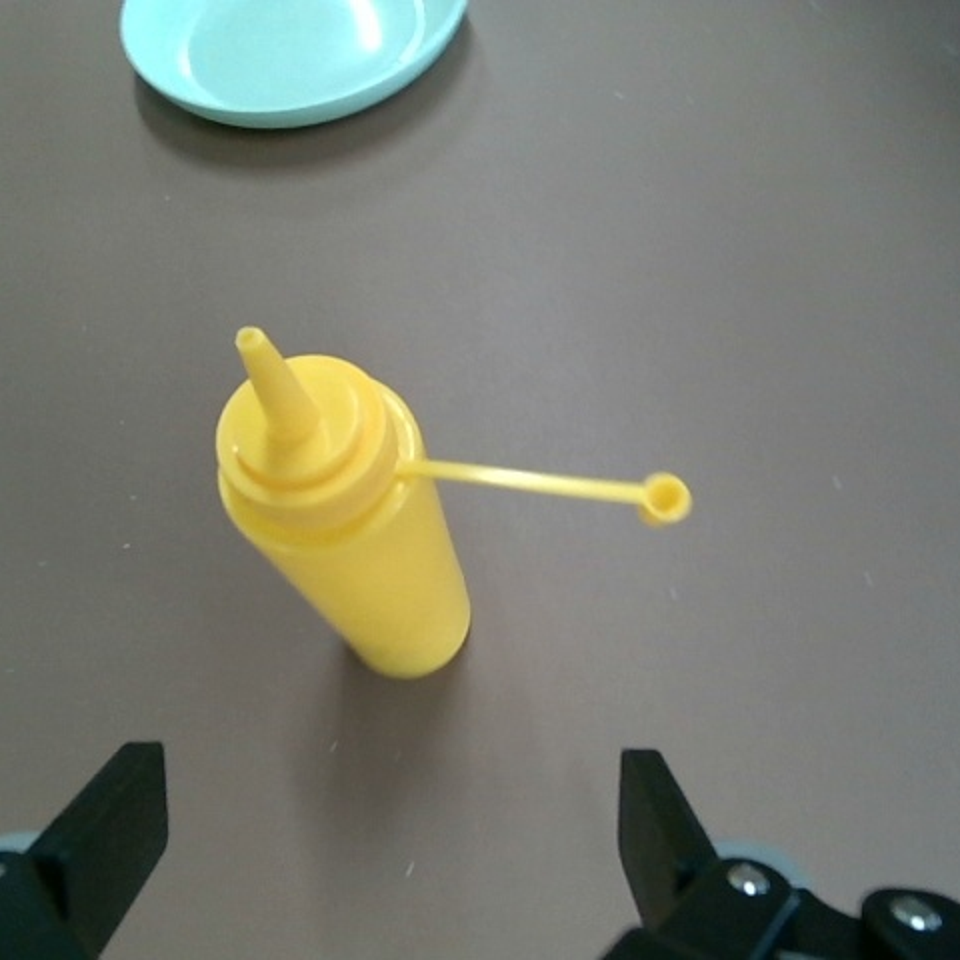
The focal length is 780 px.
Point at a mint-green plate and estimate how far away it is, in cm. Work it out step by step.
Location: (285, 53)
Opposite edges: (131, 65), (431, 65)
Span in pixels = 431 - 131 = 300 px
Real span: about 16.4 cm
Distance from the camera = focal length * real span / span in pixels = 780 * 16.4 / 300 = 42.6 cm
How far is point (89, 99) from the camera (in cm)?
44.7
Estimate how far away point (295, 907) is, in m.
0.26
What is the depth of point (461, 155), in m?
0.40
